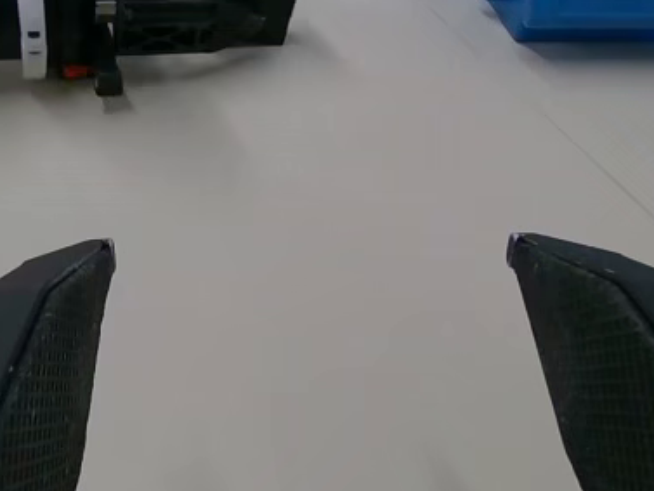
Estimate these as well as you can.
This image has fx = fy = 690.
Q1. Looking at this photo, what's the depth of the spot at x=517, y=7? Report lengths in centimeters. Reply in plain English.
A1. Somewhere near 40.3 cm.

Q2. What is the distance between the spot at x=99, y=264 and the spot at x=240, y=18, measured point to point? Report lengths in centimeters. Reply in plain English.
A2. Around 27.2 cm.

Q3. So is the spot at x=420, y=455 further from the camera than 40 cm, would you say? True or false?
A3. False

